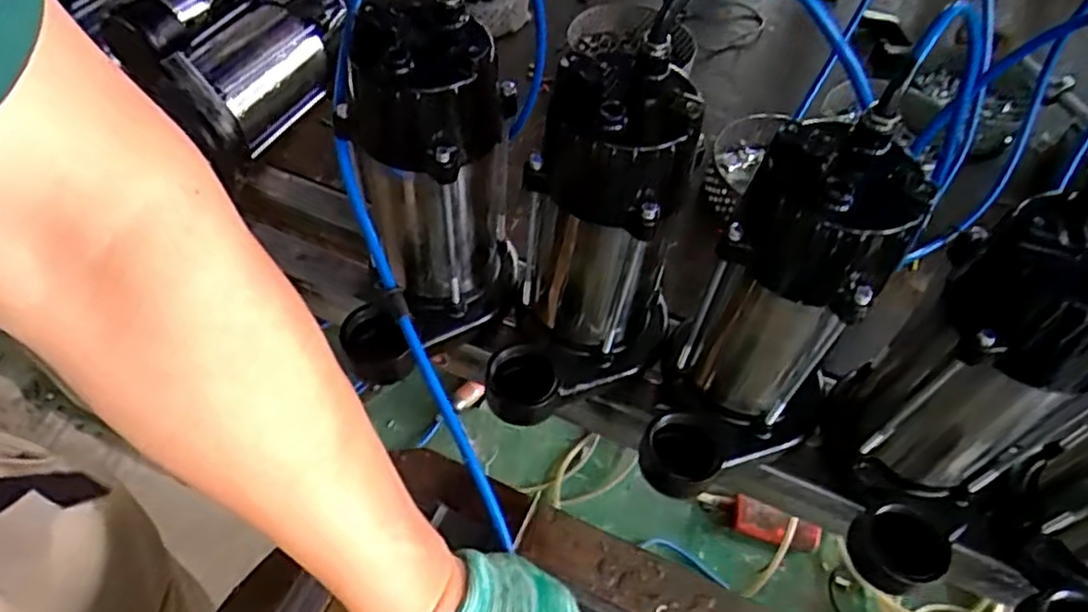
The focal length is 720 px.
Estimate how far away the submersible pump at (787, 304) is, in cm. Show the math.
Endpoints: (879, 114), (678, 498)
Real span ≈ 27.4 cm
Apparent span = √((879 - 678)² + (498 - 114)²) = 433 px
Depth = focal length × real span / apparent span = 720 × 27.4 / 433 = 45.6 cm
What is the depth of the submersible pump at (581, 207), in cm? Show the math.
Endpoints: (612, 33), (531, 426)
Real span ≈ 26.8 cm
Apparent span = √((612 - 531)² + (426 - 33)²) = 401 px
Depth = focal length × real span / apparent span = 720 × 26.8 / 401 = 48.1 cm
